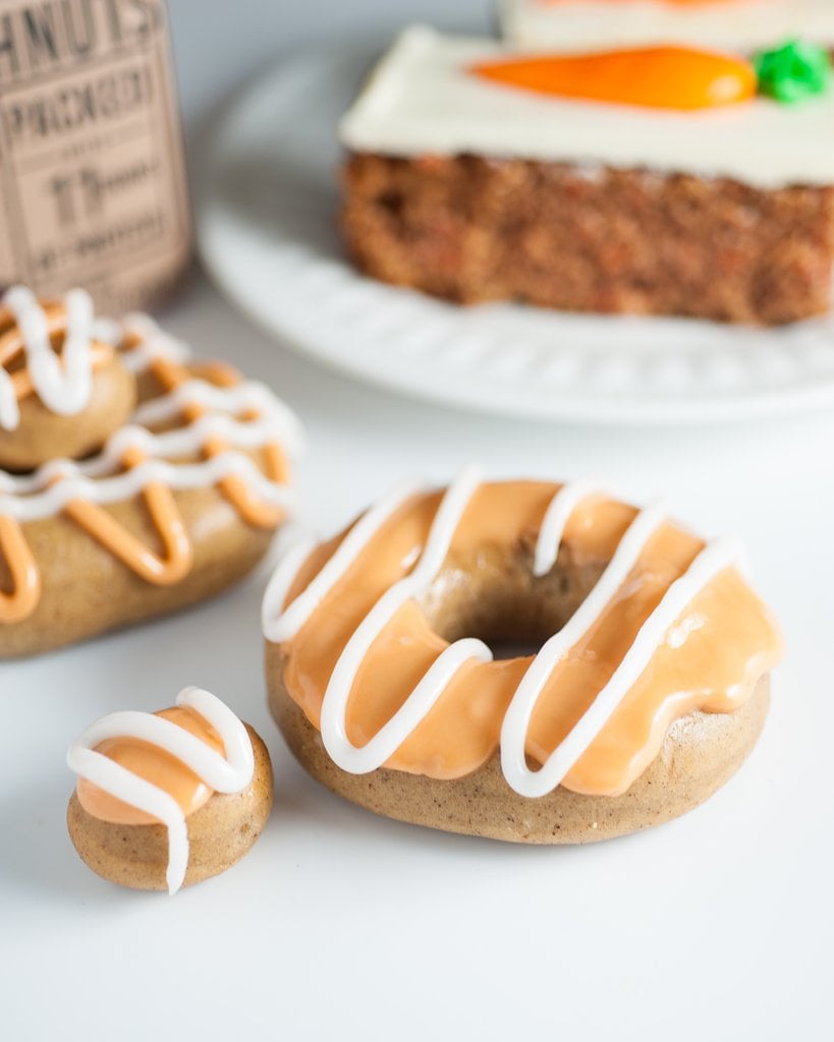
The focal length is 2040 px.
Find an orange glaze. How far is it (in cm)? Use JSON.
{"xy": [571, 686], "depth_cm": 28.8}
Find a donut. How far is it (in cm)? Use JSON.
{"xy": [542, 710], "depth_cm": 28.6}
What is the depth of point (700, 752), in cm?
29.0
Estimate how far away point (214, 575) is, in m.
0.339
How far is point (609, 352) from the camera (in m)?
0.409
